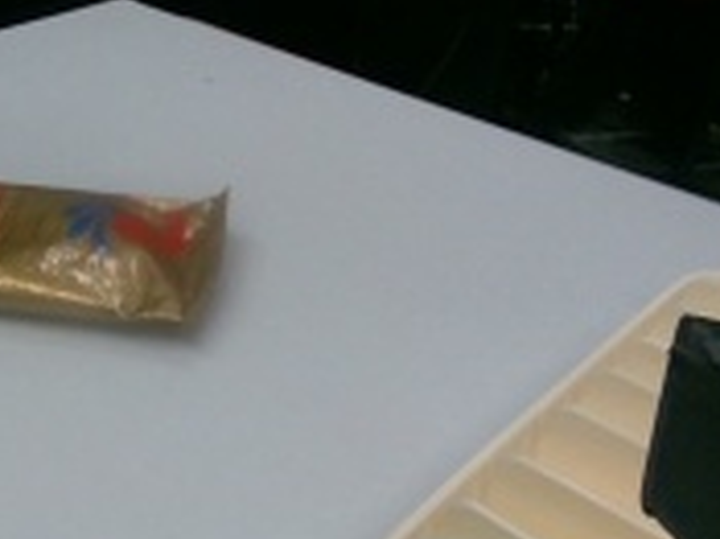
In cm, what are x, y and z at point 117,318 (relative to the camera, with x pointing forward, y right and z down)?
(36.0, -10.1, 2.0)

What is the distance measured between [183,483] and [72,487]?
1.52 inches

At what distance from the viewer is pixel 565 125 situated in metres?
2.132

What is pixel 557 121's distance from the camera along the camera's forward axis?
209.2cm

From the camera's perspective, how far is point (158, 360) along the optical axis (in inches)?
14.14

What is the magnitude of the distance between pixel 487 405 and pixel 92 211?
19.3 centimetres

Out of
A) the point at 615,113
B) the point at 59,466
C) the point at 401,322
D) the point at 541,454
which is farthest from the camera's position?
the point at 615,113

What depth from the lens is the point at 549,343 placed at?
1.320 feet

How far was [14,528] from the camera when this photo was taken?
10.85 inches

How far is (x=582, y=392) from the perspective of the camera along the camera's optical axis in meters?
0.296

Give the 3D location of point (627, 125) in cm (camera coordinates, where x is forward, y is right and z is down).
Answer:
(220.4, 59.3, -32.5)

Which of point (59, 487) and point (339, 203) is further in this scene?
point (339, 203)

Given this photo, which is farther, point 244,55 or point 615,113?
point 615,113

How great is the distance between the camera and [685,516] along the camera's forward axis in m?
0.092

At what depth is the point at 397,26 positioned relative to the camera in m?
1.683

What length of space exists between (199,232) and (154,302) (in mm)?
52

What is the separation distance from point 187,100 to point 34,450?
0.328 meters
